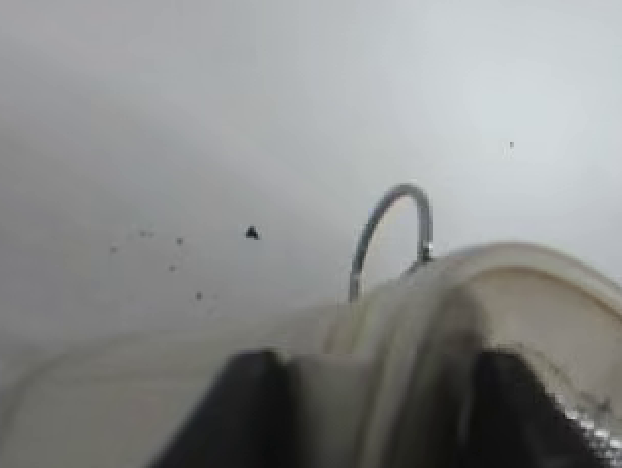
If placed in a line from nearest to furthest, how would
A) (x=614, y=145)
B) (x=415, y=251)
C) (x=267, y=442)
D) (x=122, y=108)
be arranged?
(x=267, y=442) < (x=122, y=108) < (x=415, y=251) < (x=614, y=145)

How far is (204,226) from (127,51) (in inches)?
1.81

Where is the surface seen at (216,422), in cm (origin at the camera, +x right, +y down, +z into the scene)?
(-0.9, 1.8, 10.0)

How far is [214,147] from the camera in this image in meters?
0.249

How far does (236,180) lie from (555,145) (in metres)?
0.109

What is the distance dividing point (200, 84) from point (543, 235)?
0.116 metres

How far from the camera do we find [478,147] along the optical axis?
289mm

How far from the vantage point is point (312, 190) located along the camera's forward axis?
0.261 metres

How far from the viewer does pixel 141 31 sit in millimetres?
242

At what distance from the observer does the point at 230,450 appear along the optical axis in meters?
0.094

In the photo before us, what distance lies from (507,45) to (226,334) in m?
0.126

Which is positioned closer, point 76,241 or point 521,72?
point 76,241

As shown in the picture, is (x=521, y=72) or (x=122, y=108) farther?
(x=521, y=72)

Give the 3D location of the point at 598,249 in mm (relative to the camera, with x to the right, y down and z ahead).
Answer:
(89, 5, 309)

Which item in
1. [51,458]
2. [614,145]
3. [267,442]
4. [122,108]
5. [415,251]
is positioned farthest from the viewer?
[614,145]

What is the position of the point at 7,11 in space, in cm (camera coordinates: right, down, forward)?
(-6.9, -5.1, 22.7)

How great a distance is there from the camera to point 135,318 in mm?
235

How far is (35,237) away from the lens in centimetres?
22.6

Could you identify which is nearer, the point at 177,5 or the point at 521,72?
the point at 177,5

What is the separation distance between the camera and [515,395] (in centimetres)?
10.4

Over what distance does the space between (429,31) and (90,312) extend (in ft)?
0.413

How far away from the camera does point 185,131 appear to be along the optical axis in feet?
0.804

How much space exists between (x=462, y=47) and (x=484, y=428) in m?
0.203
